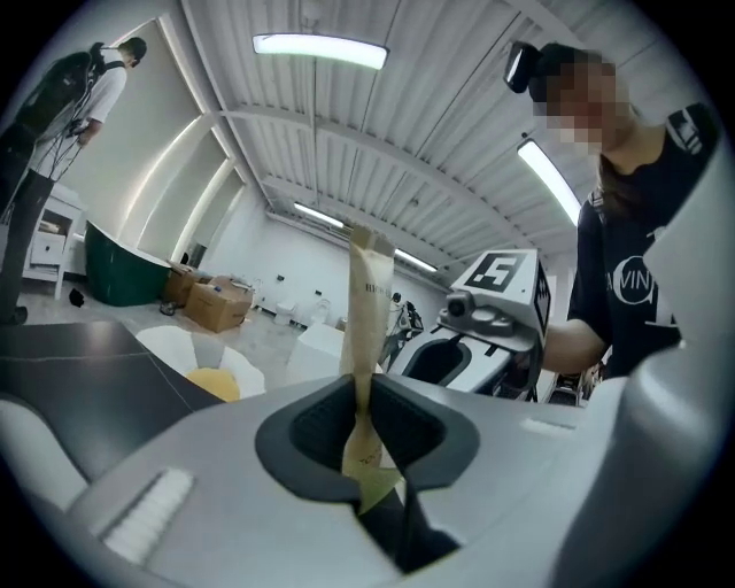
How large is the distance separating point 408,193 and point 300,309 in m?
3.686

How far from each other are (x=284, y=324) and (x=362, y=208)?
10.409 ft

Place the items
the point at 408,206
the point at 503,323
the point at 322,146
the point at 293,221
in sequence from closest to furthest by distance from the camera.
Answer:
1. the point at 503,323
2. the point at 322,146
3. the point at 408,206
4. the point at 293,221

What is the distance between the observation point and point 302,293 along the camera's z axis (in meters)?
4.456

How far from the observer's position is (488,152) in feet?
4.246

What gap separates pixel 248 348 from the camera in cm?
195.8

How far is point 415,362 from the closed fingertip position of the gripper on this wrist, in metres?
0.059

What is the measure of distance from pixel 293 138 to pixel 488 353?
321.8cm

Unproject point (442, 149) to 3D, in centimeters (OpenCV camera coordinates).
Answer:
(92.2, -158.2, 154.5)

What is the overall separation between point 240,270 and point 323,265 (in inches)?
89.41

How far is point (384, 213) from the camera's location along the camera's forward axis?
326.3 centimetres

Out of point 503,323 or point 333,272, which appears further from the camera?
point 333,272

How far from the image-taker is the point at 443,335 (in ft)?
0.527

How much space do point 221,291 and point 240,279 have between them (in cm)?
37.3

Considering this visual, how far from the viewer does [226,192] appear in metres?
2.653

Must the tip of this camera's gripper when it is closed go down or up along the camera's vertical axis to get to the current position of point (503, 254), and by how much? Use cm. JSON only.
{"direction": "up", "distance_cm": 8.9}

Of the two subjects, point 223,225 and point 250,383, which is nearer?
point 250,383

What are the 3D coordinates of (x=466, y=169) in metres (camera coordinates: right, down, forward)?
(1.263, -1.439, 1.644)

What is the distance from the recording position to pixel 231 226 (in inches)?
122.01

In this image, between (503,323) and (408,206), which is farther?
(408,206)

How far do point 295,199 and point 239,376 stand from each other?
155.54 inches

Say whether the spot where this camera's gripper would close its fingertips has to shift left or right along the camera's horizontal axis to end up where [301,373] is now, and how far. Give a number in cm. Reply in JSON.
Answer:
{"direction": "left", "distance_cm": 49.9}

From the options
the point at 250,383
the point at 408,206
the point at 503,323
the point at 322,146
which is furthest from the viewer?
the point at 408,206

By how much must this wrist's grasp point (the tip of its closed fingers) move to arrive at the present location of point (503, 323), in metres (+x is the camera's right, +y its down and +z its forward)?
(0.105, -0.026, 0.004)

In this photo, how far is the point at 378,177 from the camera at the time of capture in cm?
239.1

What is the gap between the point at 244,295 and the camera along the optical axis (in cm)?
233.4

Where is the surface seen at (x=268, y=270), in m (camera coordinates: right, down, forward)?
(-2.495, -0.502, 4.310)
